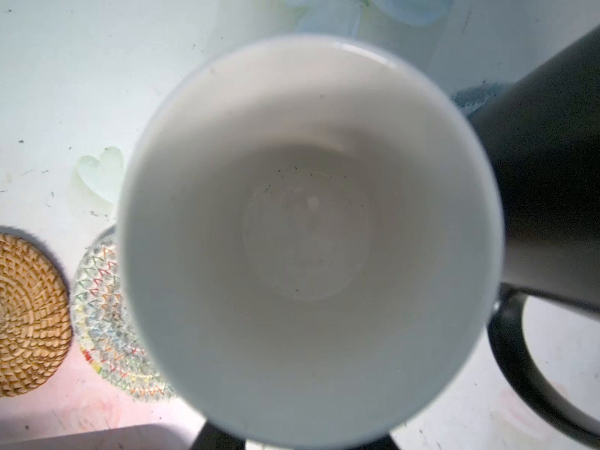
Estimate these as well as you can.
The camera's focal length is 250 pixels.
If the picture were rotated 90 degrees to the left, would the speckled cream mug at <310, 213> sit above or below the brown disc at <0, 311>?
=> above
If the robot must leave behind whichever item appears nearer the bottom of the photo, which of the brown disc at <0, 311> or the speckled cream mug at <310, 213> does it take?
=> the speckled cream mug
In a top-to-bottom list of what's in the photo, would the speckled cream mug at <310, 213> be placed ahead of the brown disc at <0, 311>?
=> yes
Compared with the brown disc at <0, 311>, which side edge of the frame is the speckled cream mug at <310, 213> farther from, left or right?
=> left
